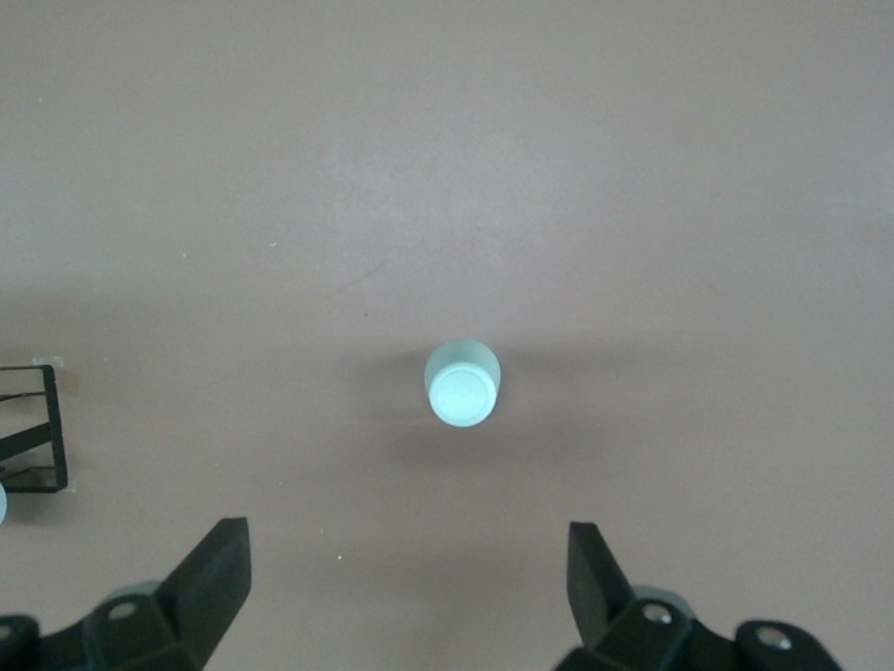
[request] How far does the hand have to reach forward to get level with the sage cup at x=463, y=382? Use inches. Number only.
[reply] 11.4
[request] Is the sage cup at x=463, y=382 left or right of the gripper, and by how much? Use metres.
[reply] right: 0.024
